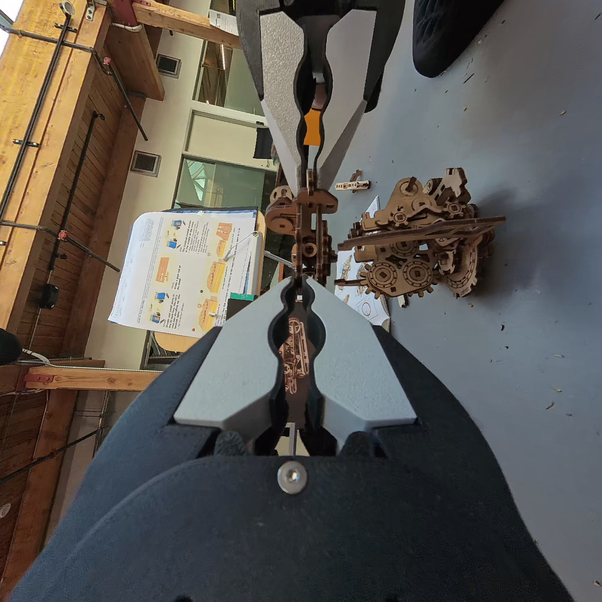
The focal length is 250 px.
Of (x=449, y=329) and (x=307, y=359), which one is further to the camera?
(x=307, y=359)

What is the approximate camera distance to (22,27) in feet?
10.003

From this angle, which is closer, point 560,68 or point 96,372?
point 560,68

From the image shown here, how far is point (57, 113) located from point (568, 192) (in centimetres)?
458.0

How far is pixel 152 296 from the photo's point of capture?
0.580m

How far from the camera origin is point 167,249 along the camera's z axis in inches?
23.31

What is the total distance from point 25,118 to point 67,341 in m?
2.731

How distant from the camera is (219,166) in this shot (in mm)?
4739

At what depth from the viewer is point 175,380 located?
7.5cm

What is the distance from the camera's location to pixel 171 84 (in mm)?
4724

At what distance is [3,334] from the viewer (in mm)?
2157

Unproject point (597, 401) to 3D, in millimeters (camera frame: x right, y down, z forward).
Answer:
(115, 39, 98)

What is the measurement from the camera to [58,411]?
341.0 cm

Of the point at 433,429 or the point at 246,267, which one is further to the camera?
the point at 246,267

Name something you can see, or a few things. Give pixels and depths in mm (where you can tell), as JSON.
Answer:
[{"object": "grey table", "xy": [488, 358], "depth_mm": 143}, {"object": "printed booklet", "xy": [361, 293]}, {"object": "instruction sheet", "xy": [188, 270], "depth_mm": 577}, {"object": "large wooden gear model", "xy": [420, 248]}]

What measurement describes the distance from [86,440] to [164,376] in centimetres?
529.7

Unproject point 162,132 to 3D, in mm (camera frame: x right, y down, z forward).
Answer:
(-2480, -3032, 4535)

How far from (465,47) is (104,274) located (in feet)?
16.059
